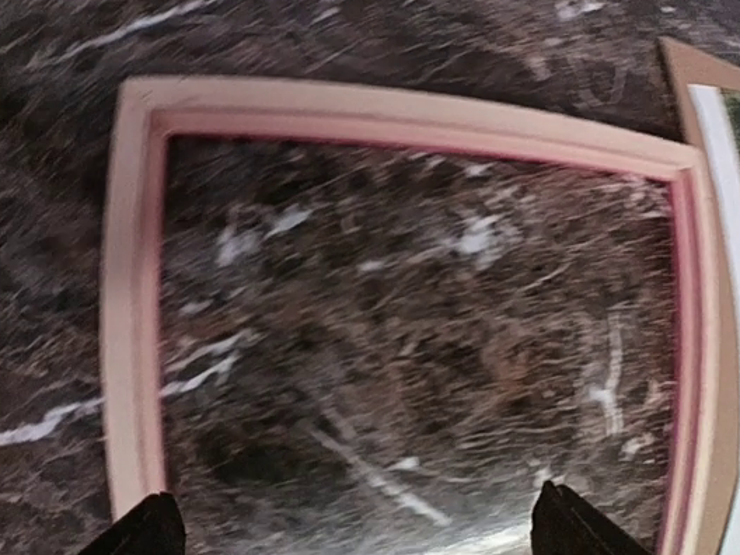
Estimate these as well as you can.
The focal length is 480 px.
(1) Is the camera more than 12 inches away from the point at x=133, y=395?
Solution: No
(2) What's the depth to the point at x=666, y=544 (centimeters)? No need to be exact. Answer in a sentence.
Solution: The camera sees the point at x=666, y=544 at a depth of 25 centimeters.
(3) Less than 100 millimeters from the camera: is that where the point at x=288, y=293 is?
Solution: No
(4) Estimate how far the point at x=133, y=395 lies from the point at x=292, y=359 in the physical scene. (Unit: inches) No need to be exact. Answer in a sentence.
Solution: From the point at x=292, y=359 to the point at x=133, y=395 it is 3 inches.
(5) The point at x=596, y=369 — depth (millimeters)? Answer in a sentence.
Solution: The z-distance from the camera to the point at x=596, y=369 is 243 millimeters.
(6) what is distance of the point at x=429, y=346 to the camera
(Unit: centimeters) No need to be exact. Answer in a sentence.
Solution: The point at x=429, y=346 sits 22 centimeters from the camera.
